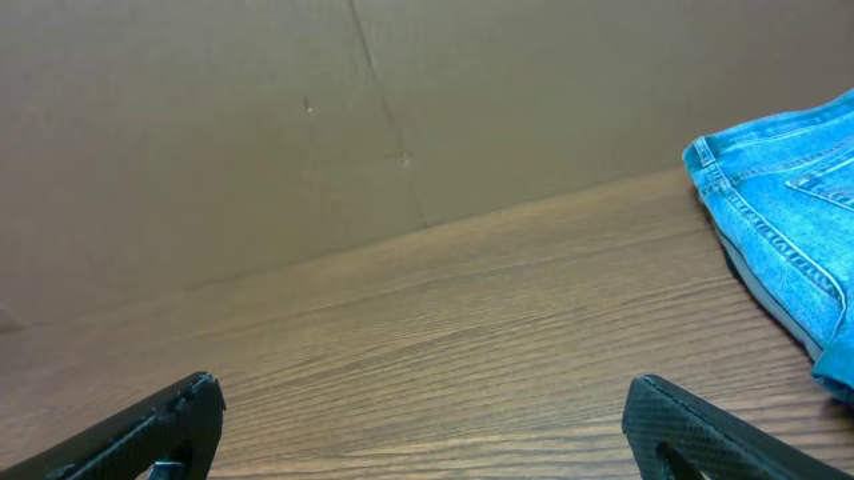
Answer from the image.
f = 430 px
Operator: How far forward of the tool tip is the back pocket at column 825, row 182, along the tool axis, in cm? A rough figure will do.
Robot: 28
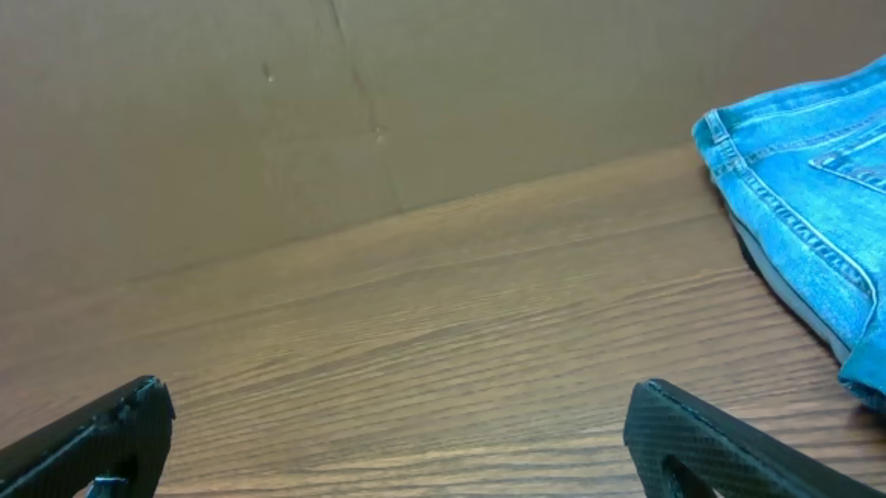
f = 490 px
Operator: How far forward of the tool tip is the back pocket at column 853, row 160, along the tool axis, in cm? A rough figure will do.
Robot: 28
